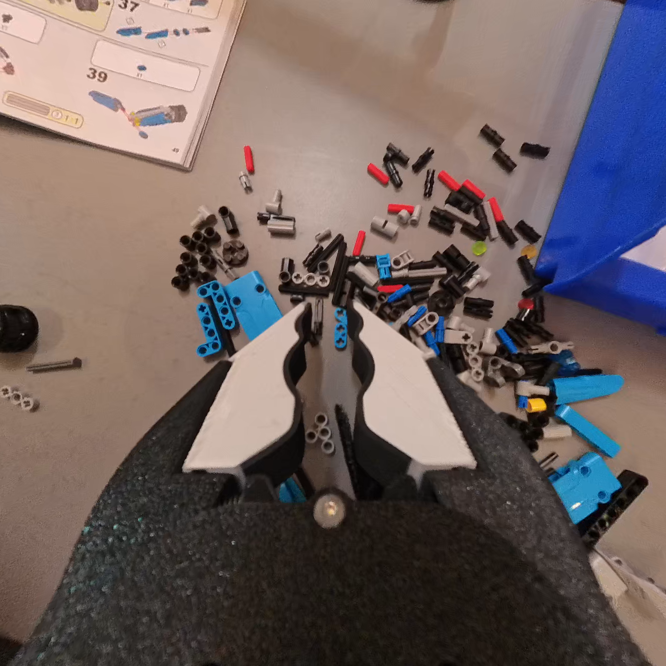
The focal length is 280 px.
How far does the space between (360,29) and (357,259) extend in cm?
15.9

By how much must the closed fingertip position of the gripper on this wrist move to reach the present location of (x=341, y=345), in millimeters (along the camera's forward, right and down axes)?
(21, 6, 23)

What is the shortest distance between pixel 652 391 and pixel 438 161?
19.1 centimetres

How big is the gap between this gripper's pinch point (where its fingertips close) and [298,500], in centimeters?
11.5

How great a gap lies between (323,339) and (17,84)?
0.834 ft

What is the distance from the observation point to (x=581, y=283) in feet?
0.419

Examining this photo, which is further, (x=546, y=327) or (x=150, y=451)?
(x=546, y=327)

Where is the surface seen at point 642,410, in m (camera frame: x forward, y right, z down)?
(0.167, 0.185, 0.046)

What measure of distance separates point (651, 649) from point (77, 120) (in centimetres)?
47.0

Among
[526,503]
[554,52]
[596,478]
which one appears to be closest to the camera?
[526,503]

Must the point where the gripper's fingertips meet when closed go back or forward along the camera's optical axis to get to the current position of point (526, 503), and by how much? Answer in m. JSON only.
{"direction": "back", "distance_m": 0.096}

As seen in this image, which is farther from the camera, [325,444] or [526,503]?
[325,444]

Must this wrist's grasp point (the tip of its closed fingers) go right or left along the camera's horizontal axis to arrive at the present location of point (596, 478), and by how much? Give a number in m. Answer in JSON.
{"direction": "right", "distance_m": 0.149}

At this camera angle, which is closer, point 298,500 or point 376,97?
point 298,500

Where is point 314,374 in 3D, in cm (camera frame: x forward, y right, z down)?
(17.3, -1.1, 2.6)

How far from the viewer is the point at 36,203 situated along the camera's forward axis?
7.23 inches

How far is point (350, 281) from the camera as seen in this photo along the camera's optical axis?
174 millimetres

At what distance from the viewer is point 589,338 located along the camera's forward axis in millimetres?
170

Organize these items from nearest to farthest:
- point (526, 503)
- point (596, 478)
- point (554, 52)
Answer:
1. point (526, 503)
2. point (596, 478)
3. point (554, 52)

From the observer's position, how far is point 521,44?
18.4cm

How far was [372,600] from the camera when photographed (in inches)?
1.63

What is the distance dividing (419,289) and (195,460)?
0.147 meters

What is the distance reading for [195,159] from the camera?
18.4cm

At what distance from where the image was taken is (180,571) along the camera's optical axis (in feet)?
0.145

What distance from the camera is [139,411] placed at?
6.83 inches

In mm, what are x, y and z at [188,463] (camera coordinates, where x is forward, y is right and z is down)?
(64, -33, 30)

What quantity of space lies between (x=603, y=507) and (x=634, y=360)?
8.7 cm
